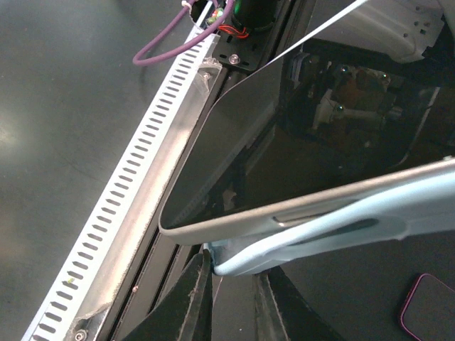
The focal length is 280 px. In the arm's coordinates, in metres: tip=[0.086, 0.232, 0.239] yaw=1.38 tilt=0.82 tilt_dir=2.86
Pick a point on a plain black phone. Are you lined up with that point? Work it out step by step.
Plain black phone: pixel (427, 315)
Spot straight below the gripper: (232, 268)
Gap right in the image ≈ 0.238 m
Gap up in the image ≈ -0.044 m
Image right, in the arm's axes = (cos(yaw), sin(yaw)) = (cos(1.38), sin(1.38)) = (0.190, 0.982)
Image up, in the arm's axes = (-sin(yaw), cos(yaw)) = (-0.982, 0.190)
Move = gap right * image right + gap up * image up = 0.238 * (0.190, 0.982) + (-0.044) * (-0.982, 0.190) = (0.088, 0.225) m
New position = tip + move = (0.086, 0.232) + (0.088, 0.225) = (0.174, 0.457) m
Length of the move = sqrt(0.088^2 + 0.225^2) = 0.242 m
Lined up (within 0.02 m)? 0.242 >= 0.02, so no
